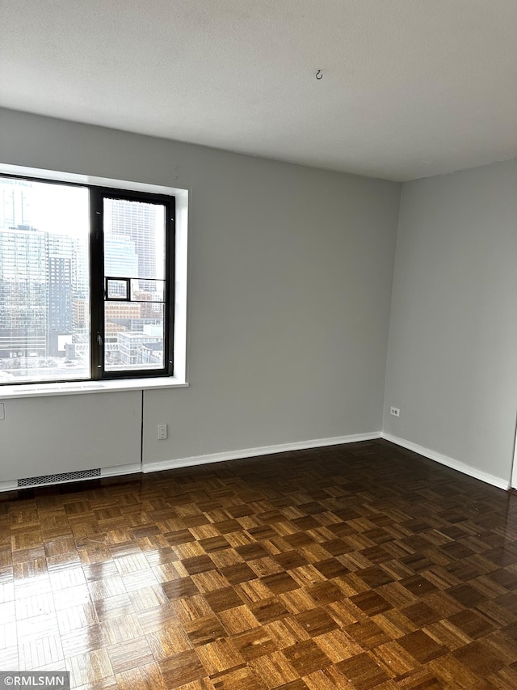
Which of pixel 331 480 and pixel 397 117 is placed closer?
pixel 397 117

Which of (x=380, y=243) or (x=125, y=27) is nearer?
(x=125, y=27)

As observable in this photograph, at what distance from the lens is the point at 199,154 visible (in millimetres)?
3797

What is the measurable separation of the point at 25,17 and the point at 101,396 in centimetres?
237

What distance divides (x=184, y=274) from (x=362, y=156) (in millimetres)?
1678

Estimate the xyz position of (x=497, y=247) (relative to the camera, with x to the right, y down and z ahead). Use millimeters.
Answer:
(1899, -778, 3902)

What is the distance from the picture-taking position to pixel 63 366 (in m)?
3.73

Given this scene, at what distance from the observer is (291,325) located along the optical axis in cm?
435

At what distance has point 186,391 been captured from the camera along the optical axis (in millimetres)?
3953

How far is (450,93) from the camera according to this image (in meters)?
2.58

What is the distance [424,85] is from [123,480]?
127 inches

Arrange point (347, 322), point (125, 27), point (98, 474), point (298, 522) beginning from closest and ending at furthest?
1. point (125, 27)
2. point (298, 522)
3. point (98, 474)
4. point (347, 322)

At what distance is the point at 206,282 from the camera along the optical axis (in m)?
3.94

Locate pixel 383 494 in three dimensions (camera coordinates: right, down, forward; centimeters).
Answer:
(92, 111, 363)

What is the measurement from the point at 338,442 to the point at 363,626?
2.61 m

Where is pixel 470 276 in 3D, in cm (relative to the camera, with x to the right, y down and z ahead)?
(178, -58, 411)

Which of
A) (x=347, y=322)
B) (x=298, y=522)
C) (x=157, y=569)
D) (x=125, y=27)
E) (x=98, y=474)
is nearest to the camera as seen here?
(x=125, y=27)

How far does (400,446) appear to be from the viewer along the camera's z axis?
4738mm

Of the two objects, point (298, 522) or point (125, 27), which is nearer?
point (125, 27)

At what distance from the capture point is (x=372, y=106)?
9.20 ft

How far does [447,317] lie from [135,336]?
2685mm

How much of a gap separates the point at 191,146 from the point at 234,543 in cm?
285

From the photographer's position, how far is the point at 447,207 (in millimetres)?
4281
